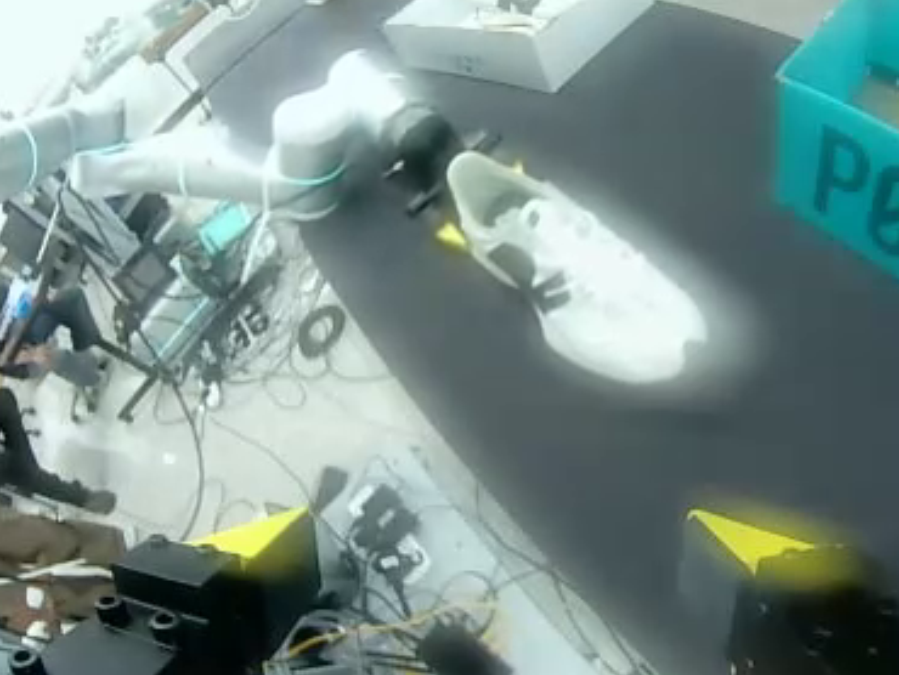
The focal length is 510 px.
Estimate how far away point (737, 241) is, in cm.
45.8
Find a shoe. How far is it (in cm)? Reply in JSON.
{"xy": [611, 314], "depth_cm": 40.5}
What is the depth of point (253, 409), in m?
1.67
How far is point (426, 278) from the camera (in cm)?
58.1
